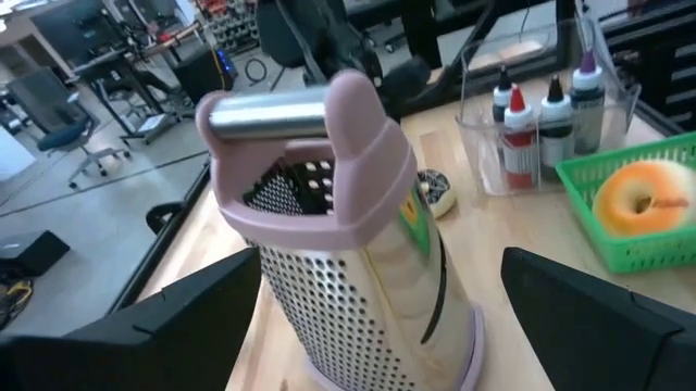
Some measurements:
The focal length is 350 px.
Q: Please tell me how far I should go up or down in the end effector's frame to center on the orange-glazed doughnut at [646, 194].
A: down: 4.3 cm
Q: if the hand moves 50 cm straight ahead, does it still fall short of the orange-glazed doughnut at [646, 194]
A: no
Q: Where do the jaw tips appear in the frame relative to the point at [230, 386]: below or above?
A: above
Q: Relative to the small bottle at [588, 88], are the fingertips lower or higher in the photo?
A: lower
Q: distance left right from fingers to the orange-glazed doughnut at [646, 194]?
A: right: 24.1 cm
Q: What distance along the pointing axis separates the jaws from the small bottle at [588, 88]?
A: 30.5 cm
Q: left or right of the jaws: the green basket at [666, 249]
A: right
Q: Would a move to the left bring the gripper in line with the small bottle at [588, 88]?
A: no
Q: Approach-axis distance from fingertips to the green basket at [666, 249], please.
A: 14.8 cm
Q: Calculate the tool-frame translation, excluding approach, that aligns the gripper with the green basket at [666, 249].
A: right: 23.6 cm, down: 7.5 cm
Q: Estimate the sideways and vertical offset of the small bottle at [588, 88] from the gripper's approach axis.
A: right: 24.9 cm, up: 3.9 cm
